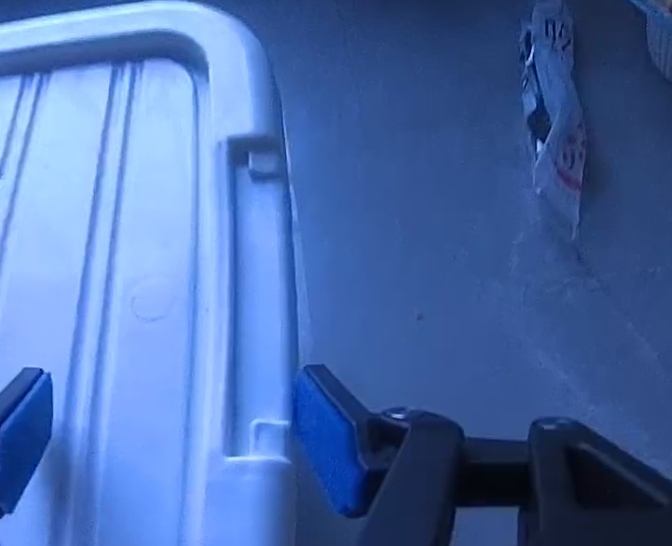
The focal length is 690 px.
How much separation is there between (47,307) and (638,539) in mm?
159

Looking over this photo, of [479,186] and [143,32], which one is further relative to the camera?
[479,186]

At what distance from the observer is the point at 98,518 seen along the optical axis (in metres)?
0.149

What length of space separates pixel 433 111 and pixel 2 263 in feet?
1.074

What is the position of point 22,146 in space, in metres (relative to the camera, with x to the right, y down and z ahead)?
(-0.102, -0.041, 0.209)

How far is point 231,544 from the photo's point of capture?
134 millimetres

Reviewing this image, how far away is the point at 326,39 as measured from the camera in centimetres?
49.5

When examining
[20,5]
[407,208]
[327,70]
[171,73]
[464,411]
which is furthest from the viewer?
[20,5]

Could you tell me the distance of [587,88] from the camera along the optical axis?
18.02 inches

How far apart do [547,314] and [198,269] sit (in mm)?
241

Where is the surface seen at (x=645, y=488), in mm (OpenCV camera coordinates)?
(40, 27, 78)

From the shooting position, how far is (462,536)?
29.9 centimetres

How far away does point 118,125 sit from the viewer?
0.698 ft

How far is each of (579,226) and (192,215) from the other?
277mm

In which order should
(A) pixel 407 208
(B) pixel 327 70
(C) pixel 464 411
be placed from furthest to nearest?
1. (B) pixel 327 70
2. (A) pixel 407 208
3. (C) pixel 464 411

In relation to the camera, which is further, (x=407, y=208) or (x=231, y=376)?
(x=407, y=208)

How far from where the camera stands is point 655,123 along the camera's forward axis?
438 millimetres

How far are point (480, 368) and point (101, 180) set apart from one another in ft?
0.743

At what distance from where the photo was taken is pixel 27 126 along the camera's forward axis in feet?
0.702

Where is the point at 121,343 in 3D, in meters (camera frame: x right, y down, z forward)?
(-0.055, 0.019, 0.173)

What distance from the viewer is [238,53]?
21.7cm

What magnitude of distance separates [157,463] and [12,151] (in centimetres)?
11.8

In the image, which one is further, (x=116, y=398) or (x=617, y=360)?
(x=617, y=360)
